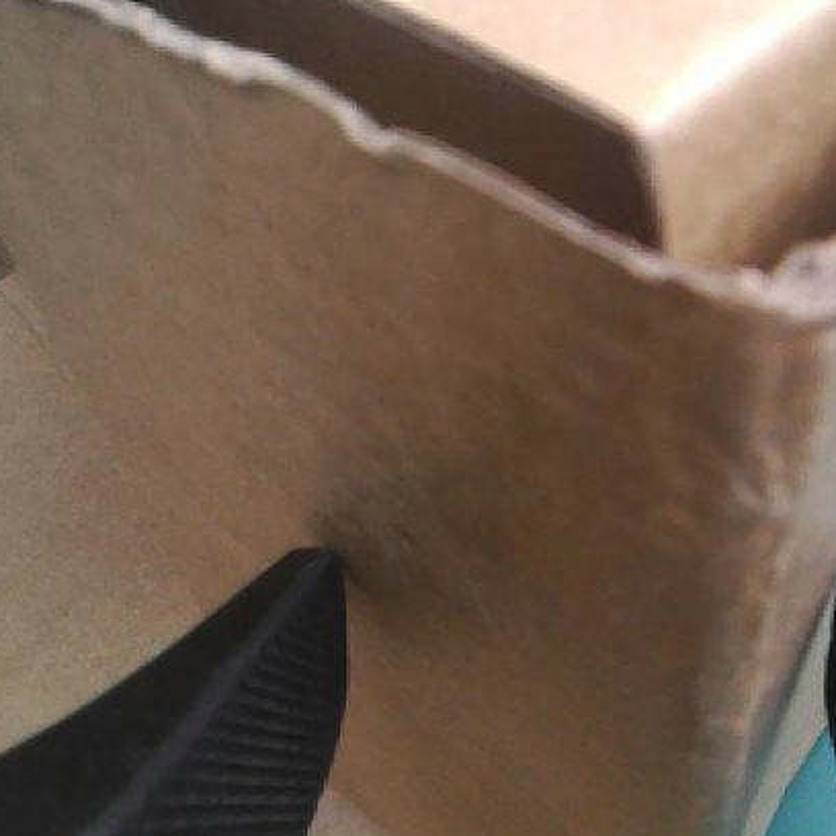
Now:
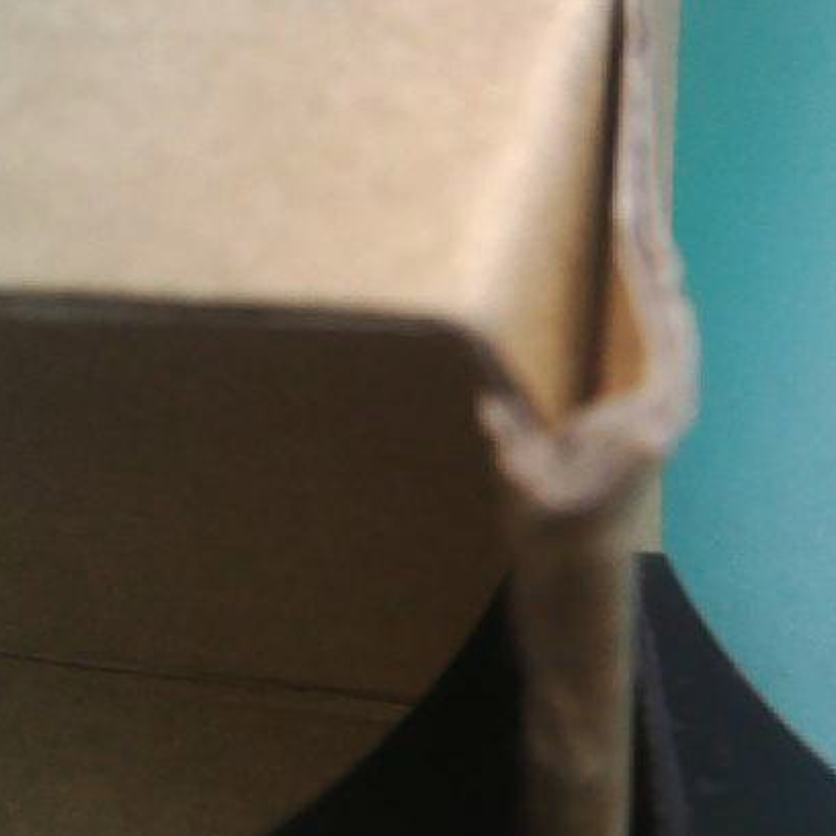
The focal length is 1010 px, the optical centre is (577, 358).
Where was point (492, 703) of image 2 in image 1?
on the gripper
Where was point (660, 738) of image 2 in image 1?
on the gripper
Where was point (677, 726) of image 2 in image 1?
on the gripper
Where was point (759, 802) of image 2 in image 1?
on the gripper
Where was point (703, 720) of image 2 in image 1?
on the gripper
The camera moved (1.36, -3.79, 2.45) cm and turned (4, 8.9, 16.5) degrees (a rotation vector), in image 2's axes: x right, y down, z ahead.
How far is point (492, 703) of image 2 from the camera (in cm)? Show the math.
Same point in image 1: it moves with the camera, so can't triangulate
Depth by eye ≈ 8.4 cm
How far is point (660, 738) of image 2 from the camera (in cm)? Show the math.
Same point in image 1: it moves with the camera, so can't triangulate
Depth by eye ≈ 8.0 cm
